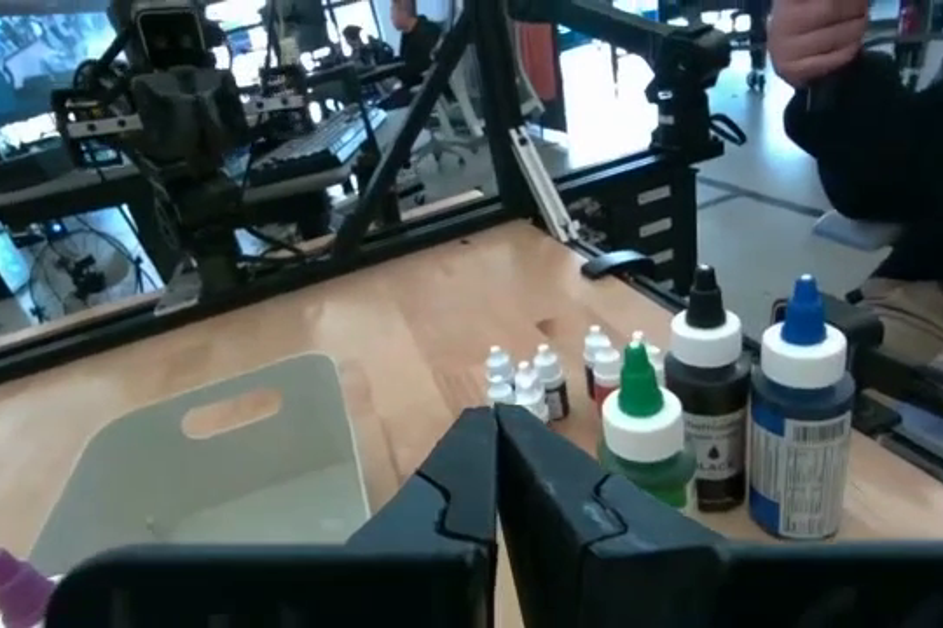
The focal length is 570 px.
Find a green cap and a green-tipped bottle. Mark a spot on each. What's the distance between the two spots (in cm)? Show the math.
Green cap: at (638, 393), depth ≈ 19.1 cm
Green-tipped bottle: at (643, 452), depth ≈ 19.2 cm
Offset in the image plane ≈ 2.0 cm
Depth offset = 19.2 − 19.1 = 0.1 cm
Distance = √(offset in the image plane² + depth offset²) = √(2.0² + 0.1²) = 2.0 cm
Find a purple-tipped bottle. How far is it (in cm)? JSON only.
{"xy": [21, 590], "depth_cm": 16.5}
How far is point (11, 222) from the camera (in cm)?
110.7
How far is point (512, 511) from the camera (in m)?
0.088
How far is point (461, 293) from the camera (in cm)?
54.9
